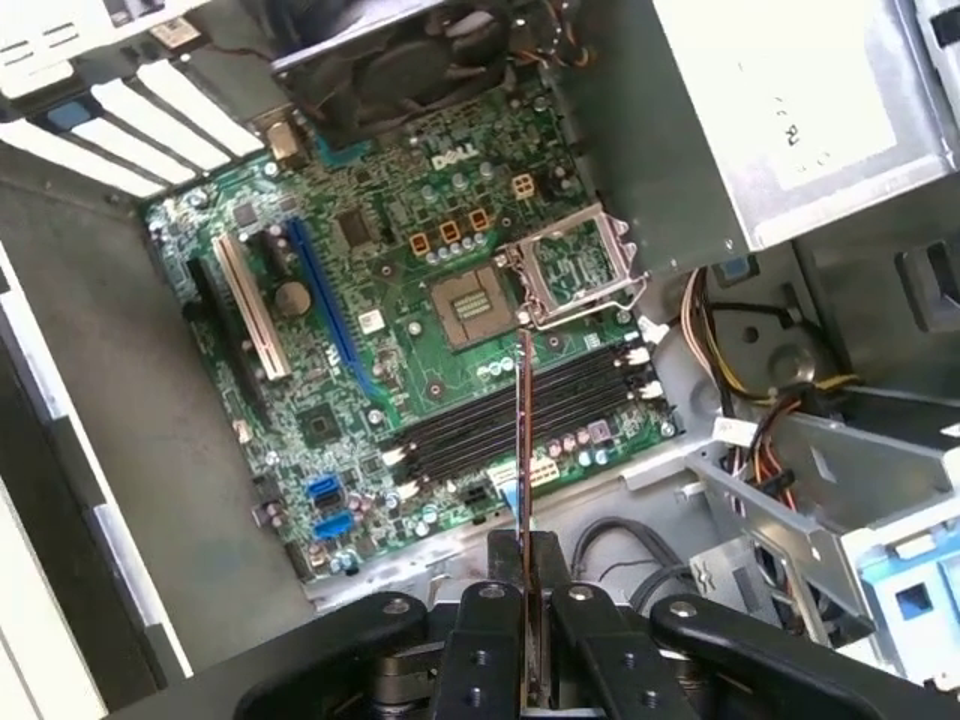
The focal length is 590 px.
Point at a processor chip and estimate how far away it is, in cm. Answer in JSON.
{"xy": [474, 311], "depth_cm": 34.6}
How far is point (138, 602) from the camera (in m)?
0.20
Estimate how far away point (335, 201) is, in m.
0.34
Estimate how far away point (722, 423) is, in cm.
33.0
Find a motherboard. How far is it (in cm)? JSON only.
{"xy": [351, 293], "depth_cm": 34.7}
